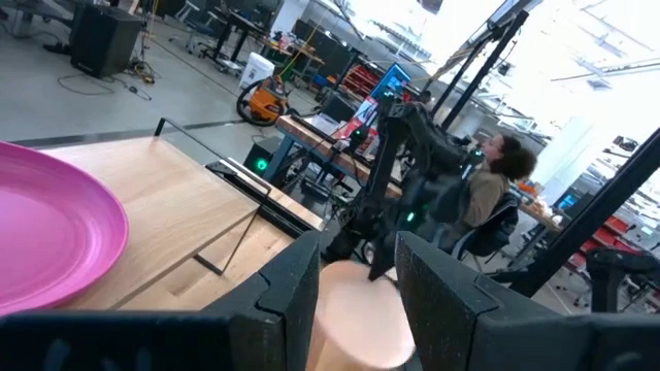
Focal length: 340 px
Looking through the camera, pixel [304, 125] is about 2.0 meters away.
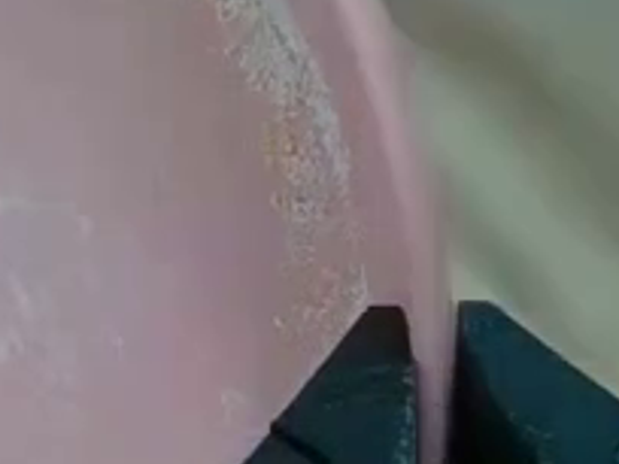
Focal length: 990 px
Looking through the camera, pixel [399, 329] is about 0.1 meters away.
